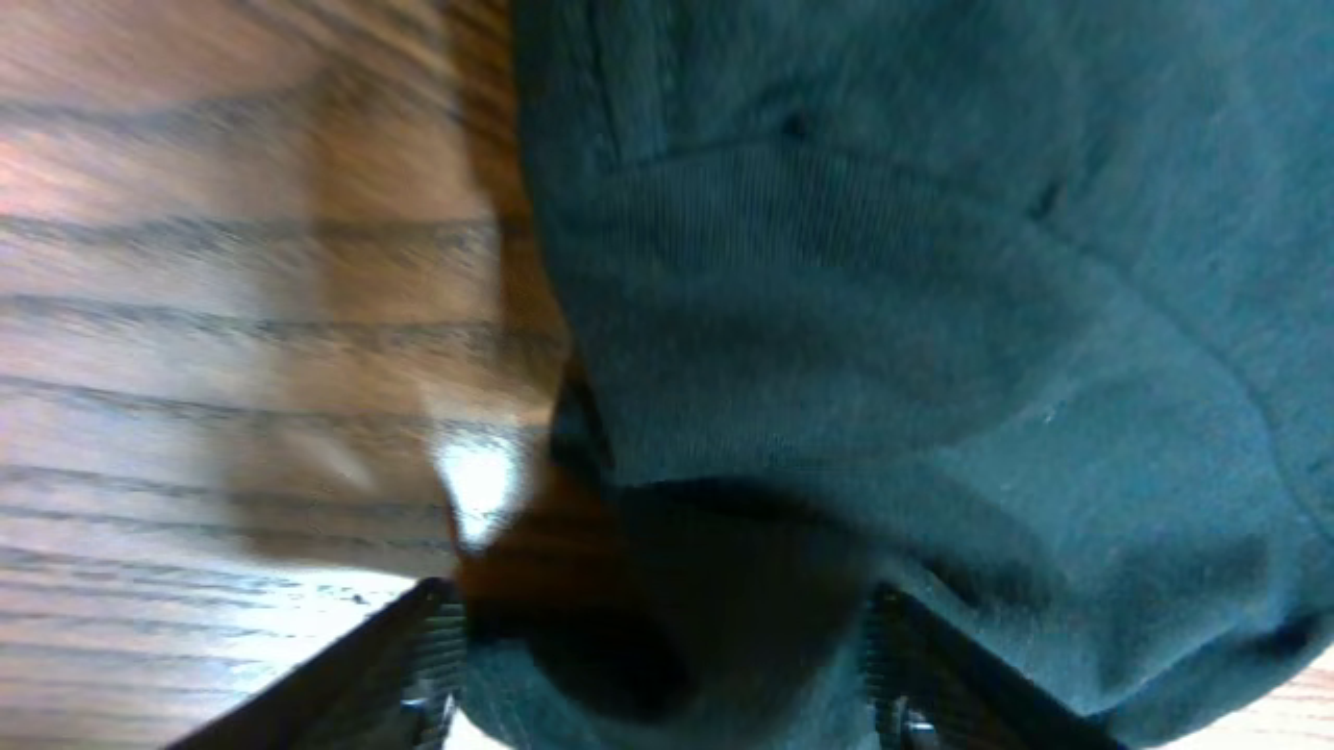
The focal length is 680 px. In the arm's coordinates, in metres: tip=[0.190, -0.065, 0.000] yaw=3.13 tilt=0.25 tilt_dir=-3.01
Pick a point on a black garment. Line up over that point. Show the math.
Black garment: pixel (939, 226)
Spot straight below the gripper: (652, 586)
Gap right in the image ~ 0.035 m
Gap up in the image ~ 0.053 m
Image right, in the arm's axes = (cos(yaw), sin(yaw)) = (cos(3.13), sin(3.13)) = (-1.000, 0.012)
Image up, in the arm's axes = (-sin(yaw), cos(yaw)) = (-0.012, -1.000)
Move = gap right * image right + gap up * image up = 0.035 * (-1.000, 0.012) + 0.053 * (-0.012, -1.000) = (-0.036, -0.053) m
Target = tip + move = (0.190, -0.065) + (-0.036, -0.053) = (0.154, -0.118) m
Length of the move = sqrt((-0.036)**2 + (-0.053)**2) = 0.064 m
Already lined up (within 0.02 m)? 0.064 >= 0.02, so no
